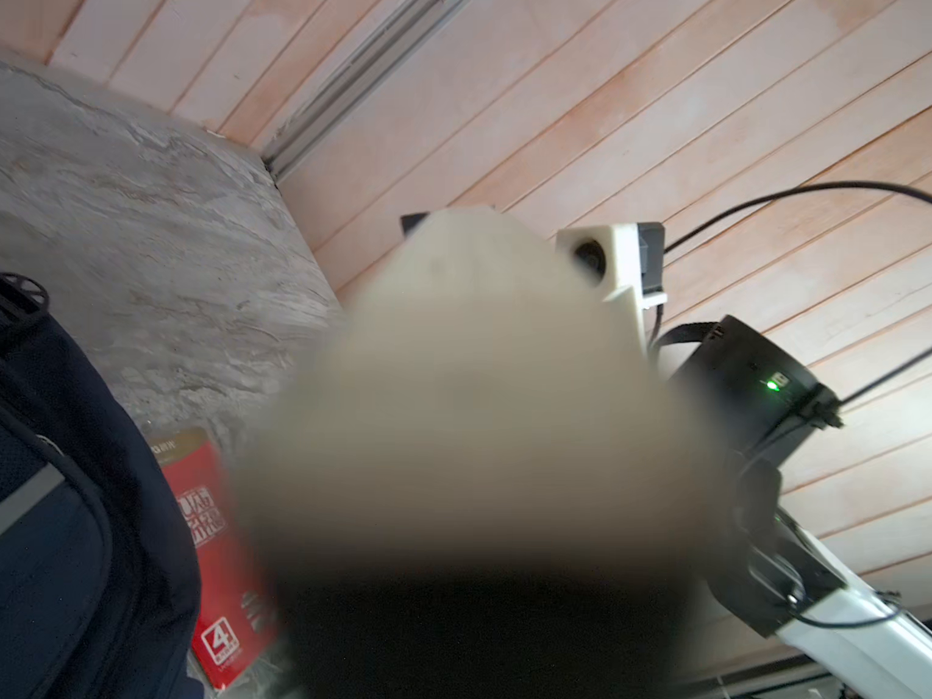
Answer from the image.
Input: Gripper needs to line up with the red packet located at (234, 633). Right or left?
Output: Left.
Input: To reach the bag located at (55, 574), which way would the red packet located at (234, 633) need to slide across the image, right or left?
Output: Left.
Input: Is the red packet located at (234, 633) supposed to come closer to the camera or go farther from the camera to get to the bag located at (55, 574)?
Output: Closer.
